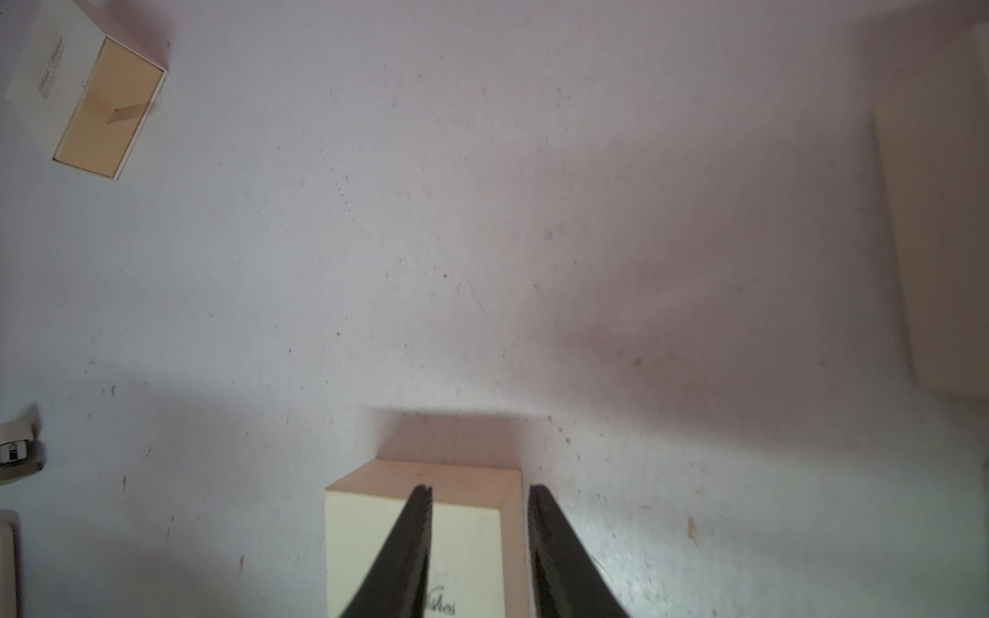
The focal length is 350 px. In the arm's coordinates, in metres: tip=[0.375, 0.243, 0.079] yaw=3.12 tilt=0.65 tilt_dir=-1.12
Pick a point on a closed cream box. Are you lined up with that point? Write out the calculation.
Closed cream box: at (85, 90)
Spot straight below the gripper: (528, 444)
Offset right in the image ≈ -0.287 m
Offset up in the image ≈ 0.199 m
Image right, in the arm's axes = (cos(yaw), sin(yaw)) = (cos(3.12), sin(3.12)) = (-1.000, 0.022)
Image up, in the arm's axes = (-sin(yaw), cos(yaw)) = (-0.022, -1.000)
Move = offset right × image right + offset up × image up = -0.287 × (-1.000, 0.022) + 0.199 × (-0.022, -1.000) = (0.283, -0.205) m
New position = tip + move = (0.375, 0.243) + (0.283, -0.205) = (0.658, 0.038) m
Length of the move = √(0.283² + (-0.205)²) = 0.349 m
Lined up (within 0.02 m)? 0.349 ≥ 0.02, so no
